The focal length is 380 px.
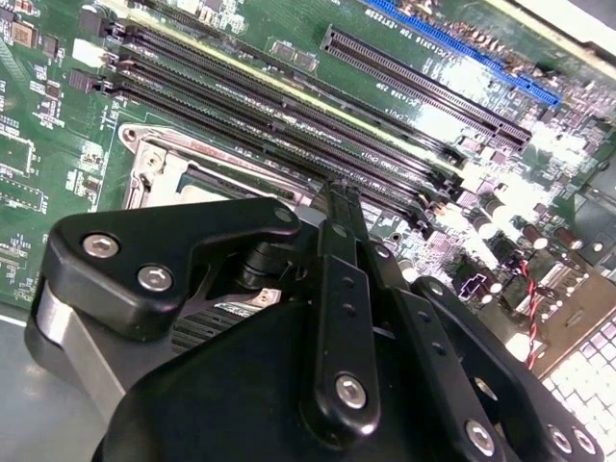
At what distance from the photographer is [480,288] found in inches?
7.33

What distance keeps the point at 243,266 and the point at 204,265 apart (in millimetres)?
16

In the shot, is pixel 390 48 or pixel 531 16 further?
pixel 390 48

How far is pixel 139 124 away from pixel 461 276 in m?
0.162

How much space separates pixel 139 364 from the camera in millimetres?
67

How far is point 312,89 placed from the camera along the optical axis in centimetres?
14.7

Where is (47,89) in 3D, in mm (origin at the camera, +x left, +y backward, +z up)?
(102, -149, 55)

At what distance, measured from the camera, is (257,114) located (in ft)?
0.496

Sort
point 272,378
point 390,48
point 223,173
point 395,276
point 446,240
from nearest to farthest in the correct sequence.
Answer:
point 272,378 < point 395,276 < point 390,48 < point 223,173 < point 446,240

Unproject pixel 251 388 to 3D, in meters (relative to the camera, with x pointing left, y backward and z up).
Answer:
(0.009, -0.064, -0.027)

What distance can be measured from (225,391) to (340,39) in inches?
4.67

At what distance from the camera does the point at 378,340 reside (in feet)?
0.297

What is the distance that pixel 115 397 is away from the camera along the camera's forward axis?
2.49 inches

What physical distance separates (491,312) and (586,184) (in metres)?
0.075

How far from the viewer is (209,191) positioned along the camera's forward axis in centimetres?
16.4

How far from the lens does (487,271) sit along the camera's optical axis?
0.612 feet

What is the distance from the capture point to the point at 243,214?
105 mm

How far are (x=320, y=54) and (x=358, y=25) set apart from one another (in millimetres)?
17

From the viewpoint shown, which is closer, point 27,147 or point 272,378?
point 272,378

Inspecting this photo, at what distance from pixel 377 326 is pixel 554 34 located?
3.02 inches

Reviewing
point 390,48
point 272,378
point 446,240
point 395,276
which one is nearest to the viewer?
point 272,378

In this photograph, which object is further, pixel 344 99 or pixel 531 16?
pixel 344 99

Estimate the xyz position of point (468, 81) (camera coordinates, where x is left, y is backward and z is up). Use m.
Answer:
(-0.063, -0.148, 0.058)
